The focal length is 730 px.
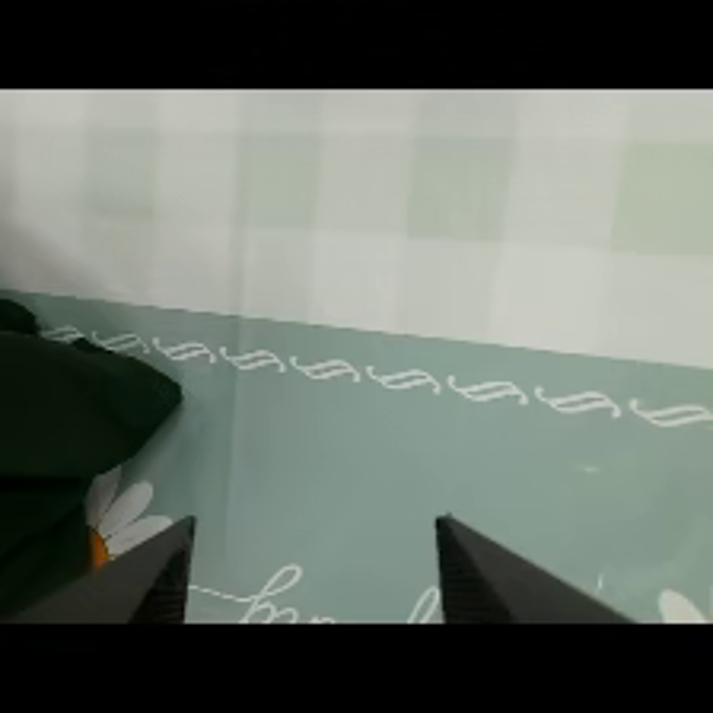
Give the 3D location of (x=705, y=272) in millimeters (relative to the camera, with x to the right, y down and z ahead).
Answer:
(148, -46, 273)

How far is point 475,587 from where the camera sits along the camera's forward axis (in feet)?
0.536

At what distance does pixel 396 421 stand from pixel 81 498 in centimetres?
16.0

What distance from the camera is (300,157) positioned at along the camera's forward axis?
1.051ft

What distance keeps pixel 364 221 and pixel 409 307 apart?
0.137 ft

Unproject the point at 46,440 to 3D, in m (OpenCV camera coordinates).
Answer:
(-0.110, 0.019, 0.305)

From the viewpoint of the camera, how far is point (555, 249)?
11.43 inches

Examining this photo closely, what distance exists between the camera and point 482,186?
29.6cm

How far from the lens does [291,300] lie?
0.333 meters

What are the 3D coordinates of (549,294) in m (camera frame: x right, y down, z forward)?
(0.096, -0.041, 0.294)

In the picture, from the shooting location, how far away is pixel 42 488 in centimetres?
33.2

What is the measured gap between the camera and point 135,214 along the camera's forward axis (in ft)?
1.159

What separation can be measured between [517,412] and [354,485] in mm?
80

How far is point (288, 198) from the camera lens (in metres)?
0.325

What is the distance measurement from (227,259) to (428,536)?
157 millimetres

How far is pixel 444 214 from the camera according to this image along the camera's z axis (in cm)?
30.3

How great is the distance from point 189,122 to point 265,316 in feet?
0.314

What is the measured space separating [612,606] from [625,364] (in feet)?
0.330
